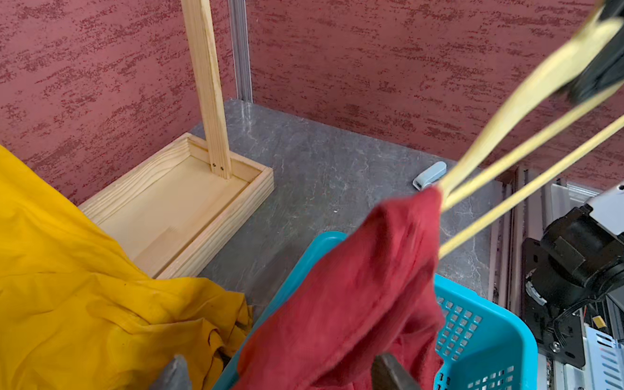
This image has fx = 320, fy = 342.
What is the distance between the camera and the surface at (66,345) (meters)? 0.357 m
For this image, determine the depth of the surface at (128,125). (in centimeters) 61.9 cm
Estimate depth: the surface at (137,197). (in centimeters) 60.6 cm
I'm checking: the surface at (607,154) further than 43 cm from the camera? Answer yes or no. yes
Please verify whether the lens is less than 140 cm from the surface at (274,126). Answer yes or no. yes
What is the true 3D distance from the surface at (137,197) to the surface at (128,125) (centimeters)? 14.3 cm
